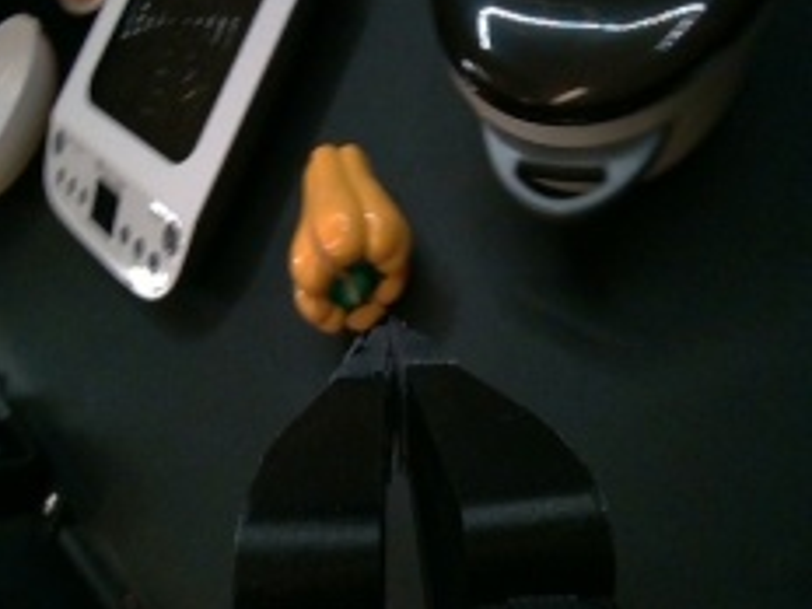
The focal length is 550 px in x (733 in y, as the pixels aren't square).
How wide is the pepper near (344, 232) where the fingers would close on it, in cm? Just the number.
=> 4.9
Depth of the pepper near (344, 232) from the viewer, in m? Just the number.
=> 0.217
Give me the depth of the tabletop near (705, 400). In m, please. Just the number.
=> 0.189
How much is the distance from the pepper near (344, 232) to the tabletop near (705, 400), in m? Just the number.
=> 0.137
